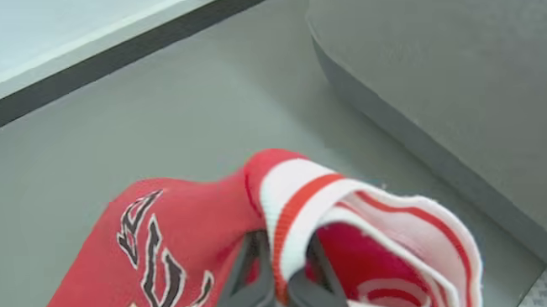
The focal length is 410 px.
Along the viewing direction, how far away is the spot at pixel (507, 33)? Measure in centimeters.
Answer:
34.9 cm
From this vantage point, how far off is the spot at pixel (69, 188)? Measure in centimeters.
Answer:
51.3 cm
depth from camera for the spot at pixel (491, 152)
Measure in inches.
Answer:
16.2 in
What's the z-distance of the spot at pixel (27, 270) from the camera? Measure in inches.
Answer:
17.6 in
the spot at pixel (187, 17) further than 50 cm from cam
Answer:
Yep
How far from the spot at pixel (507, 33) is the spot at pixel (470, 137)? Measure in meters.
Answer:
0.111 m
